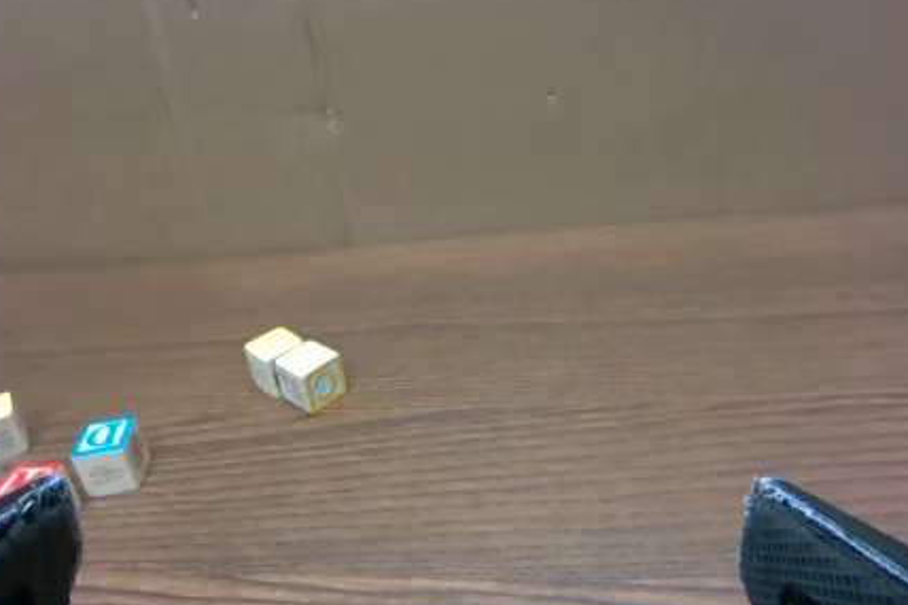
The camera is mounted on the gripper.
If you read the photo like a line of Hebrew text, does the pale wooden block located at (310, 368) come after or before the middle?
After
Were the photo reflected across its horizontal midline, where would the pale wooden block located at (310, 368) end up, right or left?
Left
